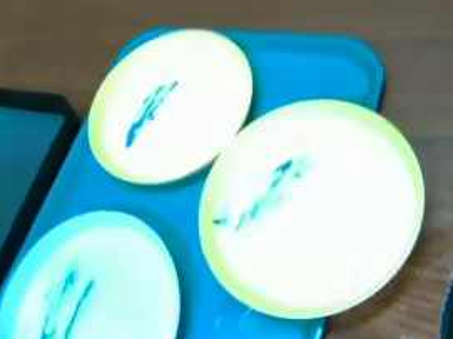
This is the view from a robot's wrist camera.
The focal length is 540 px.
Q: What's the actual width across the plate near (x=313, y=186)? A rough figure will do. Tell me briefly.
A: For the plate near (x=313, y=186), the width is 18 cm.
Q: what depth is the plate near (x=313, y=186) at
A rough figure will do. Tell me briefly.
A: The plate near (x=313, y=186) appears at a camera distance of 46 cm.
